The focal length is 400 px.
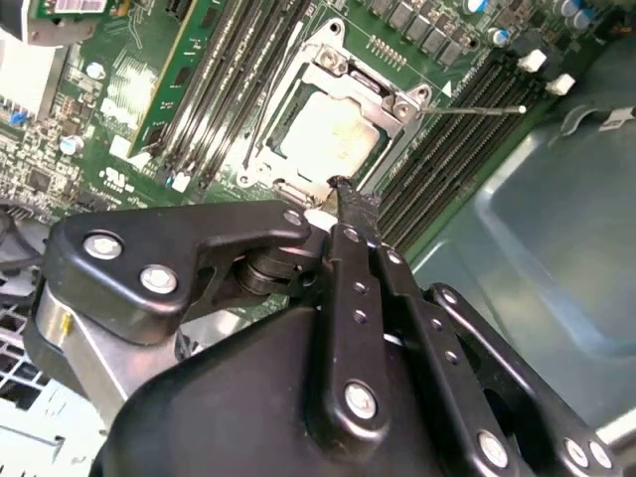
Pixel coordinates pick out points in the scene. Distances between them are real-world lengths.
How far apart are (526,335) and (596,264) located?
38mm

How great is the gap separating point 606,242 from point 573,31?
0.369 feet

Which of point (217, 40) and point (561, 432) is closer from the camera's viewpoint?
point (561, 432)

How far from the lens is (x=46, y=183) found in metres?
0.231

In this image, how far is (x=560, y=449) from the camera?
77 mm

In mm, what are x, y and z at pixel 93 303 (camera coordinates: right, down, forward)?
(-38, 12, 67)

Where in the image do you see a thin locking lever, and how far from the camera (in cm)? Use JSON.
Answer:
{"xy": [471, 110], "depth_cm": 20.4}

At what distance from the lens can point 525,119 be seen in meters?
0.212

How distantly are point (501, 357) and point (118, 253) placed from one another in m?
0.092

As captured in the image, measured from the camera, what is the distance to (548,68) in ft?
0.606

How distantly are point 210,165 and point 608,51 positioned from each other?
21.3cm

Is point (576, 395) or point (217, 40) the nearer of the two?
point (576, 395)

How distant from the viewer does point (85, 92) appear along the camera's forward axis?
0.677 ft

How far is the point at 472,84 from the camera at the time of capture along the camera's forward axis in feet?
0.663

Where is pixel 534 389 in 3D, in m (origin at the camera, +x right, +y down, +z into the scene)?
(0.051, 0.036, 0.092)

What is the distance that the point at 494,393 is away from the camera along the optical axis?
9.9 centimetres

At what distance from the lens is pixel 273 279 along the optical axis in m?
0.110

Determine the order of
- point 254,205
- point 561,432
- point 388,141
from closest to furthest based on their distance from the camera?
point 561,432 < point 254,205 < point 388,141
